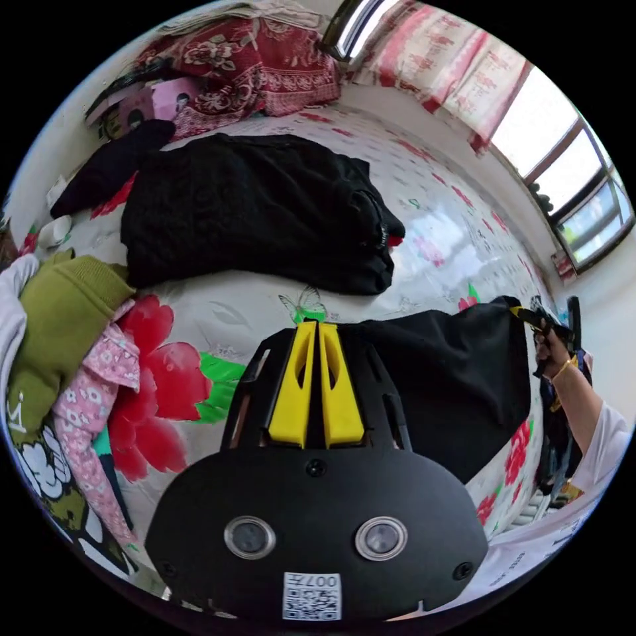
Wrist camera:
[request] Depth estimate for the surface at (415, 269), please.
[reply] 291 millimeters
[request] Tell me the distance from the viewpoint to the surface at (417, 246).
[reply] 318 millimeters
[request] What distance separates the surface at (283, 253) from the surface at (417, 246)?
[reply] 271 millimeters
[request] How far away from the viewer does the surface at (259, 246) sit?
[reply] 181 millimeters
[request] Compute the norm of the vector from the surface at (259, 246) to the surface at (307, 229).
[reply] 57 millimeters
